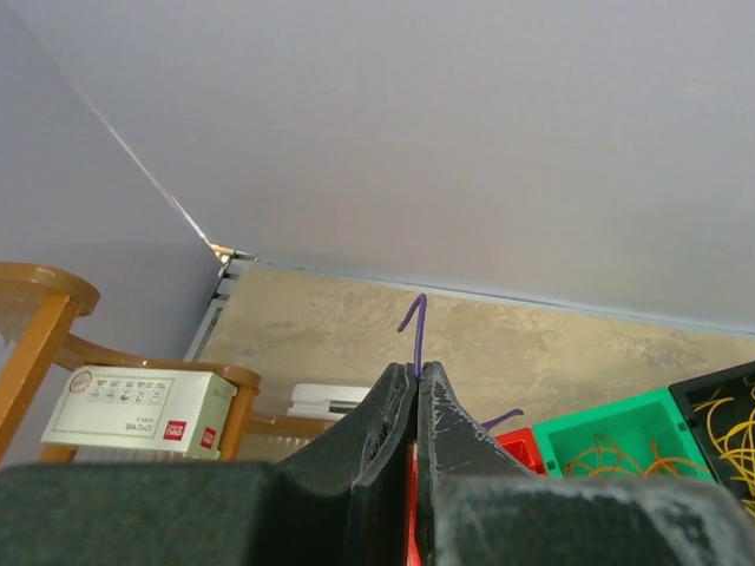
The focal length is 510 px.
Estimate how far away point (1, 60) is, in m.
0.377
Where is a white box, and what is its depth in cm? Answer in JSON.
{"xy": [126, 407], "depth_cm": 34.1}
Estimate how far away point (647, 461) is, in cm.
46.2
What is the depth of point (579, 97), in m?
0.329
